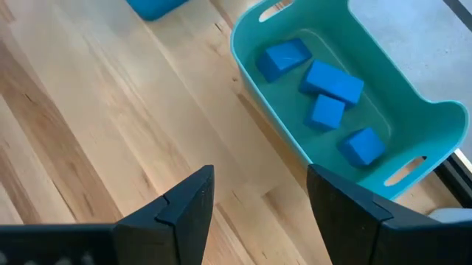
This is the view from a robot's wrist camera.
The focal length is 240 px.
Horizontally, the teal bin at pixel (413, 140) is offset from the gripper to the right.
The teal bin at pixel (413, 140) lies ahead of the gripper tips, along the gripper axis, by 13.6 cm.
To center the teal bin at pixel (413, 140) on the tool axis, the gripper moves 17.1 cm to the right and 3.9 cm down.
